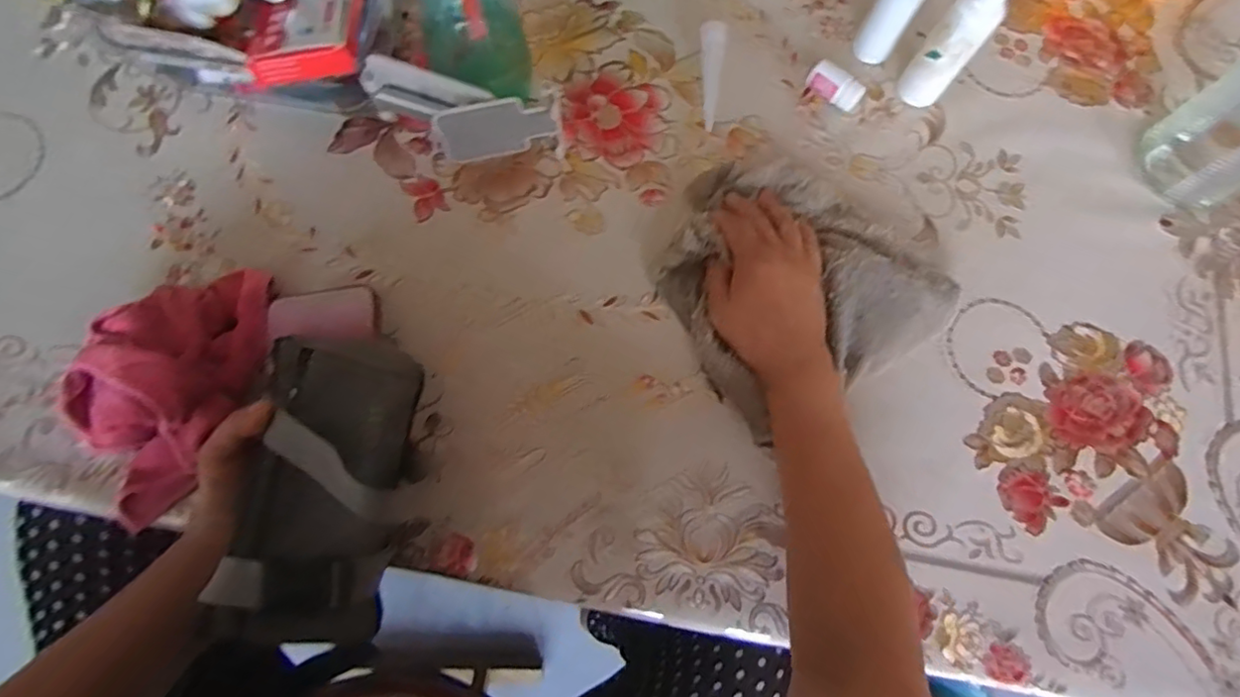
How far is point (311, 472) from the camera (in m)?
0.342
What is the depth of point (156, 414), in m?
0.376
